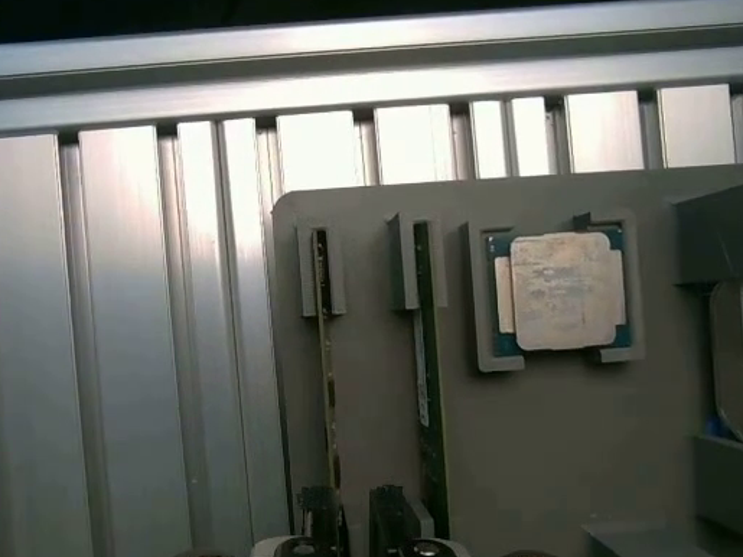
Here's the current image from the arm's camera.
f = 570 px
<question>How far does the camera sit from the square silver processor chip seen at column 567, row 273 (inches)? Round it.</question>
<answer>8 in</answer>
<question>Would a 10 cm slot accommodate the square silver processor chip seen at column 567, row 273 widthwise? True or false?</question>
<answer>True</answer>
